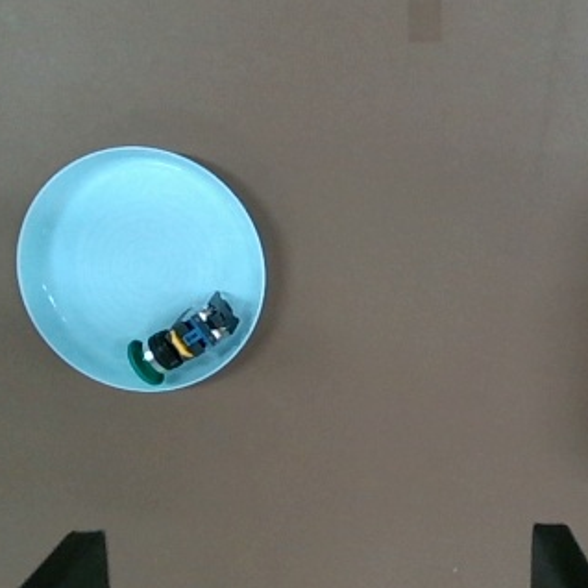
Prompt: Set the gripper width for the blue plate at [115, 254]: how wide is it in centimetres?
Response: 18.5 cm

Prompt: Work out how far the green cap at [183, 339] is from the camera's viewpoint. Report lengths in centimetres.
Response: 50.8 cm

Prompt: Compute the norm of the vector from the green cap at [183, 339] to the blue plate at [115, 254]. Report lengths in centimetres.
Response: 9.1 cm

